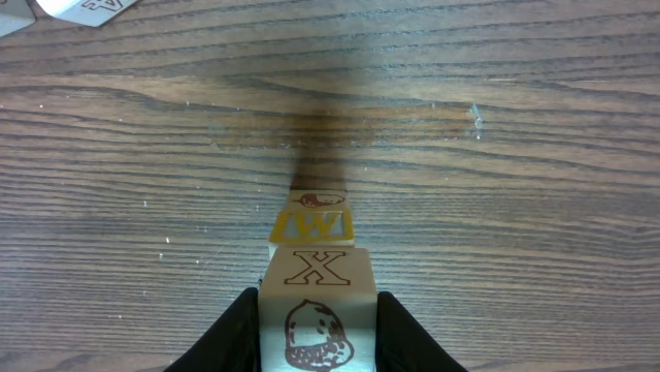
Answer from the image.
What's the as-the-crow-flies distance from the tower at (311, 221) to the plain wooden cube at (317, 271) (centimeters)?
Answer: approximately 4.1 cm
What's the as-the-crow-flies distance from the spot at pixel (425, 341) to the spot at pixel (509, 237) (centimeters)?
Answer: approximately 13.6 cm
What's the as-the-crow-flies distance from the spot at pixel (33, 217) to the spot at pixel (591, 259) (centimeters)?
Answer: approximately 30.3 cm
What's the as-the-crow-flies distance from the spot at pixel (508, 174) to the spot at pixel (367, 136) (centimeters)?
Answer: approximately 7.4 cm
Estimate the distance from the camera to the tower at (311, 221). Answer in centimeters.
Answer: approximately 13.2 cm
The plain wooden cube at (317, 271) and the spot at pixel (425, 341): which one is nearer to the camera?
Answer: the spot at pixel (425, 341)
